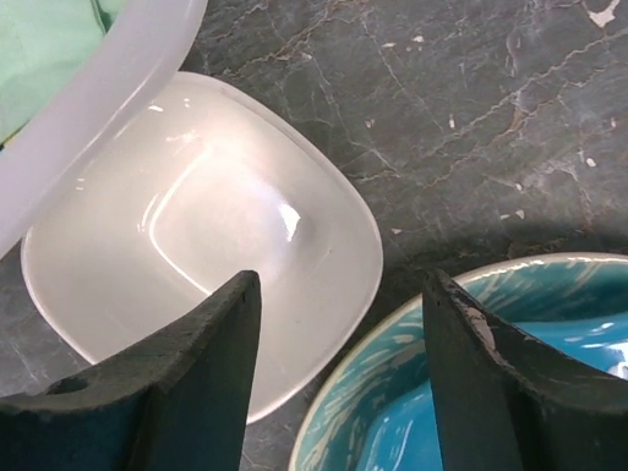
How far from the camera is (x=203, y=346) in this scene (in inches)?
3.63

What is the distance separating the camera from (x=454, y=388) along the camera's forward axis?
3.97 inches

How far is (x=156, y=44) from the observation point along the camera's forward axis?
9.5 cm

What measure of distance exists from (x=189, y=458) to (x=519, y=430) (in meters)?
0.048

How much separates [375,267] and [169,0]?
9.3 cm

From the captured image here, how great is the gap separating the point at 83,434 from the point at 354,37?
169mm

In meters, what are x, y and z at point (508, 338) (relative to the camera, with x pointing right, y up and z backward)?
(0.035, -0.018, -0.092)

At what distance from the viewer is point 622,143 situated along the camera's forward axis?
185 mm

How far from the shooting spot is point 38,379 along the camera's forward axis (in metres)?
0.241

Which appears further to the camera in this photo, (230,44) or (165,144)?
(230,44)

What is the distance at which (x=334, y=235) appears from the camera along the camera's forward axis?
0.566ft

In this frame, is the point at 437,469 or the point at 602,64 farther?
the point at 437,469

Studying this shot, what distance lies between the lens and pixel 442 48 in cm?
18.5

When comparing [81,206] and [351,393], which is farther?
[351,393]

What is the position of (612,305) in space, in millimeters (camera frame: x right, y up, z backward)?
(103, -24, -176)

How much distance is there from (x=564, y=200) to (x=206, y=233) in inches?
5.28

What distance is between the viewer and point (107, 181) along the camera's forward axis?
170 millimetres

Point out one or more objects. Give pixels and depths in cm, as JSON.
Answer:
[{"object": "square white bowl", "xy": [187, 229], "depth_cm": 19.4}, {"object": "blue white-dotted plate", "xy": [602, 332], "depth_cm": 16.5}]
